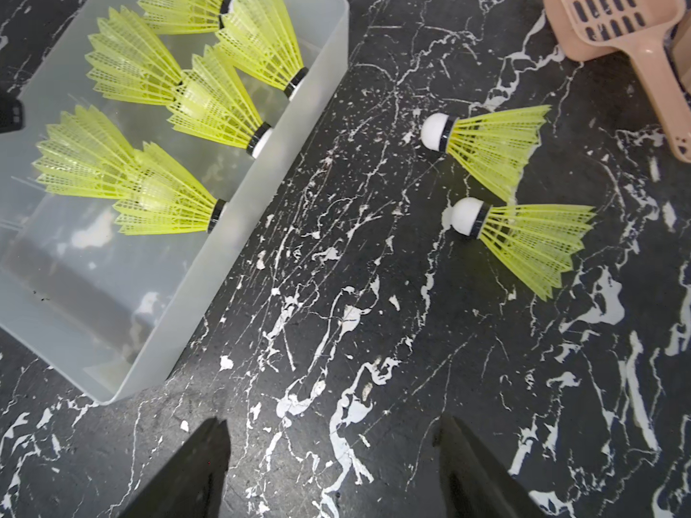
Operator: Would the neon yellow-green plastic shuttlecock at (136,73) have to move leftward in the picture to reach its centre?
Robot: No.
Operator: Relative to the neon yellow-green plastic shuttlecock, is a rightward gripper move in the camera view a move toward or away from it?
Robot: Away from.
